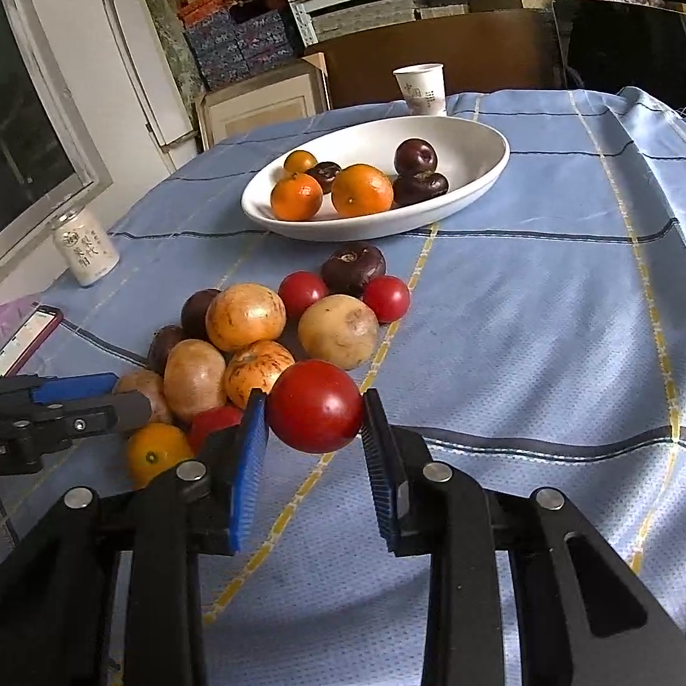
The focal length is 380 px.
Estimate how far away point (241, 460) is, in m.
0.086
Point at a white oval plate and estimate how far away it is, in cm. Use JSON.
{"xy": [473, 151], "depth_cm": 33.2}
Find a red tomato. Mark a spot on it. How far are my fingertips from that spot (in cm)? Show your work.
Where the fingertips would meet: at (319, 409), depth ≈ 12.9 cm
Red tomato: at (314, 402), depth ≈ 11.1 cm
Ahead = object depth − fingertip depth = 11.1 − 12.9 = -1.8 cm
Right of the fingertips ≈ -0.1 cm
Down from the fingertips ≈ -0.7 cm
Total distance = √(ahead² + right² + down²) = √((-1.8)² + (-0.1)² + (-0.7)²) = 1.9 cm
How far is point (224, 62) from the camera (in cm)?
146.1
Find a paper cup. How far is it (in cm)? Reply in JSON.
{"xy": [421, 81], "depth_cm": 44.0}
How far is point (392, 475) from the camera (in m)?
0.077
